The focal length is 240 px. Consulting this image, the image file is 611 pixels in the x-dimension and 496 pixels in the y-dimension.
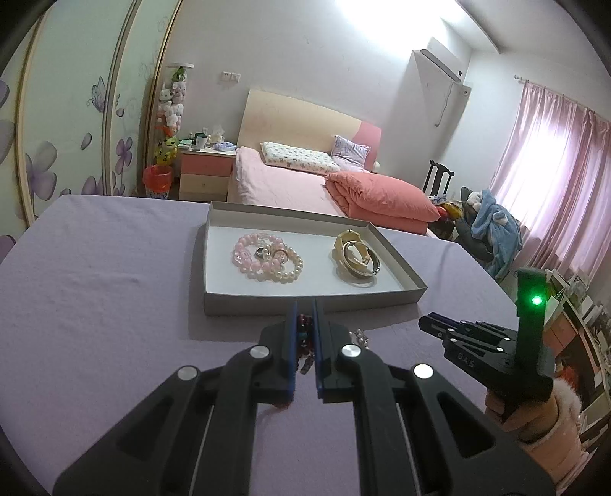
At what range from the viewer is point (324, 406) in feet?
0.591

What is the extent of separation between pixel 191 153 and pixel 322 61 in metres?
1.468

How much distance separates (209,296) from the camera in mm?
209

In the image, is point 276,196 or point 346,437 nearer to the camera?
point 346,437

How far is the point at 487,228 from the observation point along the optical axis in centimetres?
158.9

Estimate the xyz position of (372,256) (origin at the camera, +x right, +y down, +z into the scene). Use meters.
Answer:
(0.114, 0.013, 0.387)

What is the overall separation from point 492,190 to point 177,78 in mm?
3300

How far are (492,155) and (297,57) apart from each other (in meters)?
2.397

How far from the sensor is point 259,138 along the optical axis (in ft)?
6.321

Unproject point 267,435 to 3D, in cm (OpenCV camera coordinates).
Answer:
(-3.0, 15.1, 14.4)

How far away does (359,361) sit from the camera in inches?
2.74

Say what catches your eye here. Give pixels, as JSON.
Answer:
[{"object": "purple tablecloth", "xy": [96, 305]}, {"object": "dark red beaded necklace", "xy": [304, 336]}]

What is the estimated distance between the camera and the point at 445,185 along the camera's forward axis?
2.525 m

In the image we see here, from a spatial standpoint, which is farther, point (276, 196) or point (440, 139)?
point (440, 139)

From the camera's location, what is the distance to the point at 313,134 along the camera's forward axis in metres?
2.057

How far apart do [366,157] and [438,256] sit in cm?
203.0

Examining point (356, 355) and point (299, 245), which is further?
point (299, 245)

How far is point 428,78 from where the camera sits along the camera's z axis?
1993 mm
